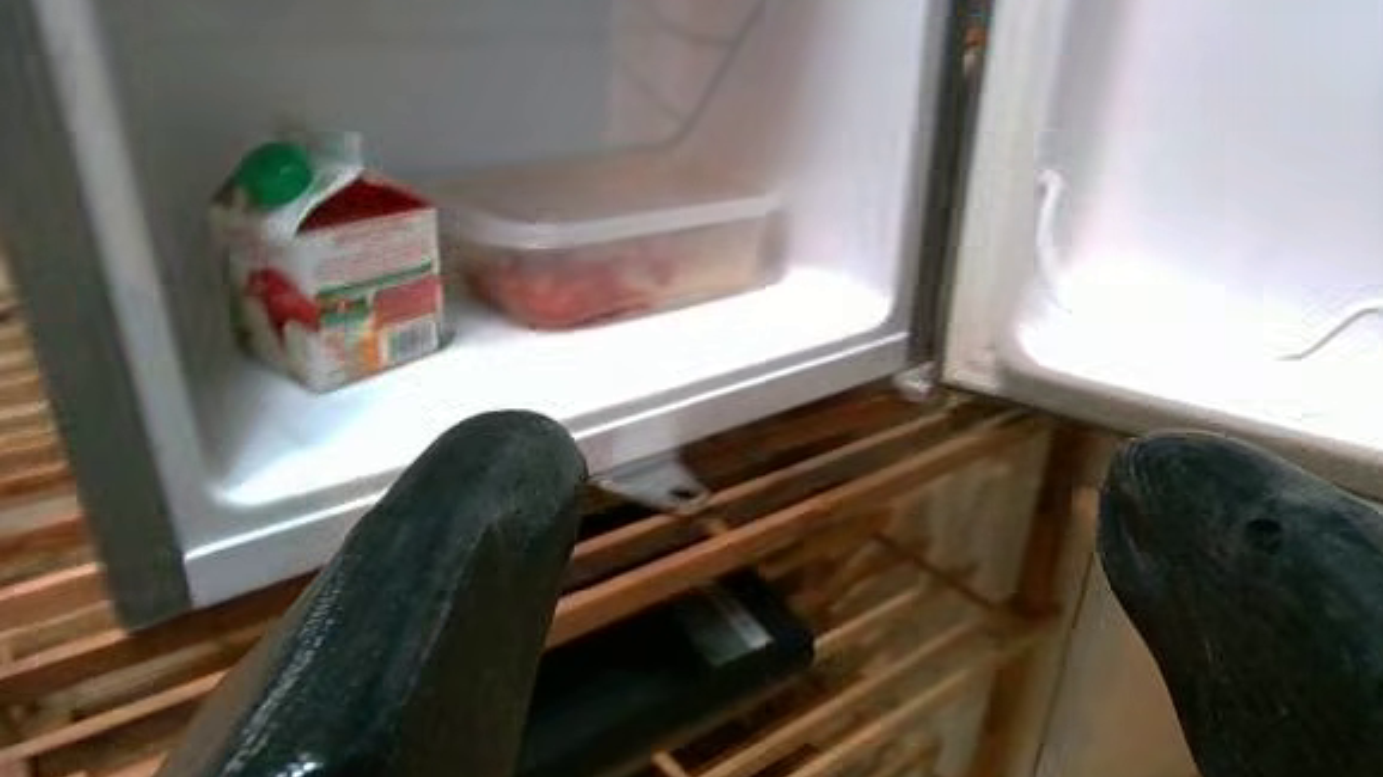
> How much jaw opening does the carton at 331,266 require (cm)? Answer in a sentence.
The carton at 331,266 is roughly 9.5 centimetres across.
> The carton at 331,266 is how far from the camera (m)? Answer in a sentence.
In this image, the depth of the carton at 331,266 is roughly 0.414 metres.
